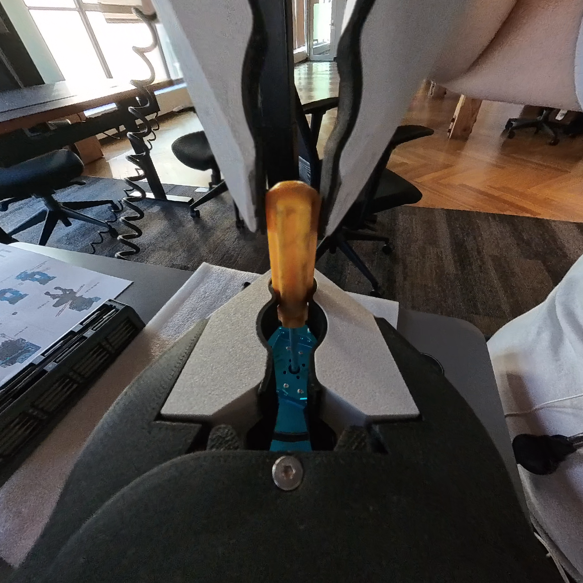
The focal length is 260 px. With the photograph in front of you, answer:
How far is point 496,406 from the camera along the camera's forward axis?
0.744 ft

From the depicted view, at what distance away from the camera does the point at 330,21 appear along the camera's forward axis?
4.834 meters

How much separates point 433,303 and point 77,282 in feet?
4.274

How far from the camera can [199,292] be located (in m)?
0.350

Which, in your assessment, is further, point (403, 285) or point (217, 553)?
point (403, 285)

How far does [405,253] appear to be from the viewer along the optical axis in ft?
4.929

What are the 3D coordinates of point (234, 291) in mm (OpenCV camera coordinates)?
(-76, 0, 348)

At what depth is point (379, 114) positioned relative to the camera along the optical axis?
0.064 metres

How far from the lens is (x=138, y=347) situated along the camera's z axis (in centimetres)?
29.0

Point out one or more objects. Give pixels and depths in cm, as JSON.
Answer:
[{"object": "amber handle", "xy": [293, 244], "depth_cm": 8.9}]

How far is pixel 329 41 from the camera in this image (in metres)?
4.929

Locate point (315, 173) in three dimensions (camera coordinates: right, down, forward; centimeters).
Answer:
(8.3, -40.0, 87.9)

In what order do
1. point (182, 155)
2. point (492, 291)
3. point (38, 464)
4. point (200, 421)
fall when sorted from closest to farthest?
point (200, 421) < point (38, 464) < point (492, 291) < point (182, 155)

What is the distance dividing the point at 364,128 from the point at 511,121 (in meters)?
4.292

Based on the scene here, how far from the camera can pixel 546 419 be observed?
0.752 feet

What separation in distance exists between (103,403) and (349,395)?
276 mm

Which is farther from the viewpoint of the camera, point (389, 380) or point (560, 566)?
point (560, 566)

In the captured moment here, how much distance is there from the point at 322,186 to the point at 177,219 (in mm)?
2073
